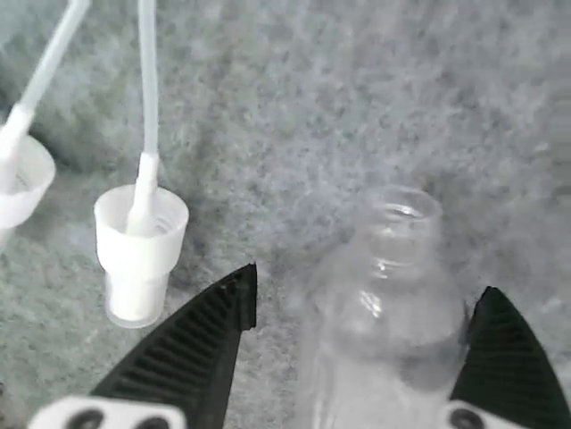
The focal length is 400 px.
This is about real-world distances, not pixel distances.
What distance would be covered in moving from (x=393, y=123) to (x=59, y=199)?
0.103 meters

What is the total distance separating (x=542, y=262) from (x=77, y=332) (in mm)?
164

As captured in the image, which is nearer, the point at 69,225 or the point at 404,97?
the point at 404,97

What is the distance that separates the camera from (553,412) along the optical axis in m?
0.074

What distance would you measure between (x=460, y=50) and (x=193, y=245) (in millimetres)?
94

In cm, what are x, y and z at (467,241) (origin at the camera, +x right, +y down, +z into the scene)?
(5.1, 0.8, 12.0)

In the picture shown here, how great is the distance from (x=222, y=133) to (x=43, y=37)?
2.03 inches

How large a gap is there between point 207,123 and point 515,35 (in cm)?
7.9

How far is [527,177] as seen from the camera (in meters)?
0.109

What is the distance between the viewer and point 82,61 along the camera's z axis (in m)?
0.106

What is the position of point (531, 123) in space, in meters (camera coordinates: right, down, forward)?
(0.060, -0.023, 0.102)

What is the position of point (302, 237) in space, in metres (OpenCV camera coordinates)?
(0.003, 0.007, 0.125)

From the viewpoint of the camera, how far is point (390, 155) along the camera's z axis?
11.0 centimetres

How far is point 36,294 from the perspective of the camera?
0.484 feet

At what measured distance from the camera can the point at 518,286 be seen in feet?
0.407

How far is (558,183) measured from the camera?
0.108m

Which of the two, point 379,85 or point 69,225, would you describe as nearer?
point 379,85

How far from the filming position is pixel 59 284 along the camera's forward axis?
14.4 cm

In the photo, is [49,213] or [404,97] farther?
[49,213]

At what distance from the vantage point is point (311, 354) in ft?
0.457

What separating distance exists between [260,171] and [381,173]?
0.034 meters
